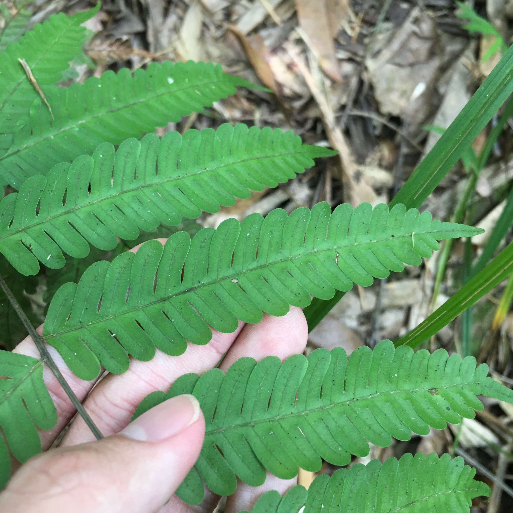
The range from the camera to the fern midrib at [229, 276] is 17.7 cm.
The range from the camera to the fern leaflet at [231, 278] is 17.7 cm.
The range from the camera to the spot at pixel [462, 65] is 32.8 cm.
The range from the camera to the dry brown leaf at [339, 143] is 31.3 cm.
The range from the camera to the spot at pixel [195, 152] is 19.4 cm.
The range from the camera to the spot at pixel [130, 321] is 17.6 cm.
